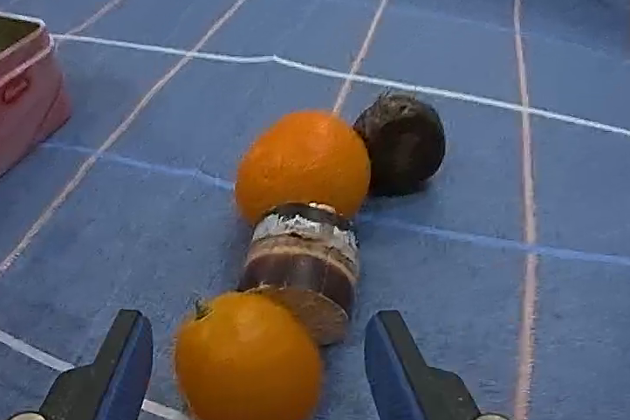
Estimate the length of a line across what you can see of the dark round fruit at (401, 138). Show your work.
Actual span ~ 3.8 cm
Edge pixels: (390, 92), (415, 192)
Span in the image = sqrt((415 - 390)**2 + (192 - 92)**2) = 103 px
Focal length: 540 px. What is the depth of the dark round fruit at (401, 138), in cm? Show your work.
Depth = focal length * actual span / span in the image = 540 * 3.8 / 103 = 19.9 cm
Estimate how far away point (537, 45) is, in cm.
28.6
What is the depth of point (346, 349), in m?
0.153
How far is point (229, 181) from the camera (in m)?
0.210
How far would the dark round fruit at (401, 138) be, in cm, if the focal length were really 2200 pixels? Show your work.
Depth = focal length * actual span / span in the image = 2200 * 3.8 / 103 = 81.2 cm
